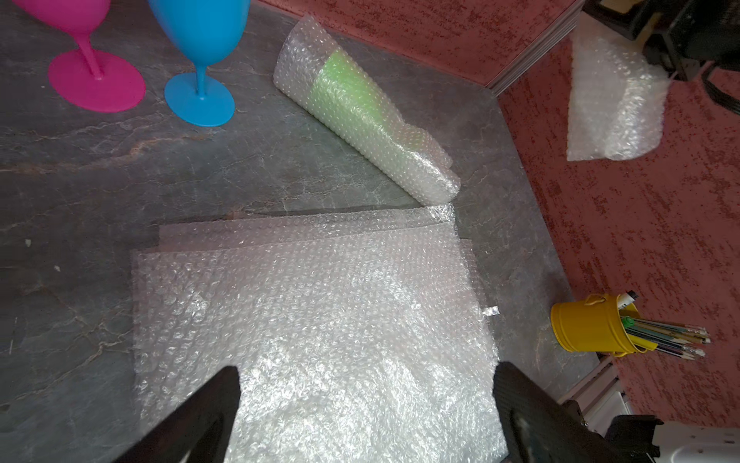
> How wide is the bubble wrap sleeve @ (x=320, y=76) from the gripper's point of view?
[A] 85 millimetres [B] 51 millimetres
[A]
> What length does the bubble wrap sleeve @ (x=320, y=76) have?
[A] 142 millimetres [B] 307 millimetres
[B]
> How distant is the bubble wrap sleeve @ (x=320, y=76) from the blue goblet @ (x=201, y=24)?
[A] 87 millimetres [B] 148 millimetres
[B]
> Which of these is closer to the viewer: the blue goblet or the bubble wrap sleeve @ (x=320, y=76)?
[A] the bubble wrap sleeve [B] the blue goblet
[B]
